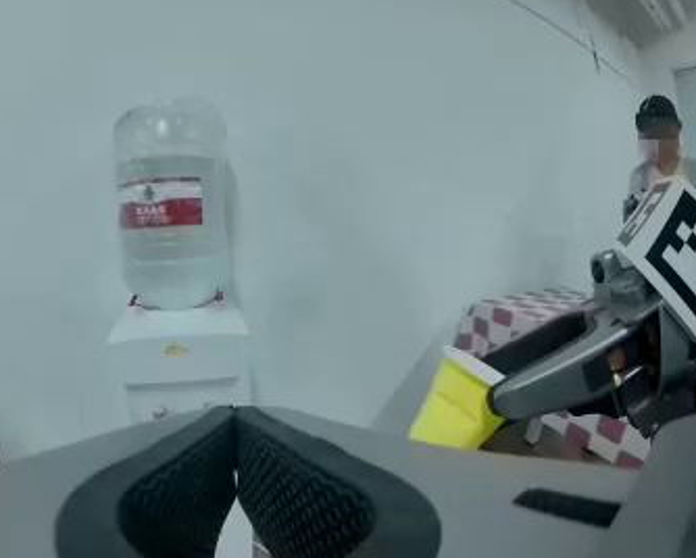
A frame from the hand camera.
Does pixel 480,330 fall at a range of less than 1000 mm from the camera?
a) Yes
b) No
b
Which is nearer in depth, pixel 346,155 or pixel 157,365?
a) pixel 346,155
b) pixel 157,365
b
Where along the depth axis is pixel 94,313, counting from the camera?
a) 1534 mm
b) 670 mm
c) 1014 mm
d) 442 mm
b
How far off is pixel 163,69 from whoever took this picture?
a) 308 mm
b) 659 mm
b
Give me the range from the camera to pixel 101,359.
a) 695 mm
b) 1257 mm
c) 384 mm
a
i need the depth for pixel 292,498
a) 137 mm
b) 78 mm
b
What is the direct line distance between pixel 346,155 and pixel 292,498?
a) 1930 mm
b) 510 mm
c) 992 mm
c
Please estimate how far pixel 480,330 lies from pixel 163,69.
a) 676 mm
b) 1370 mm
b
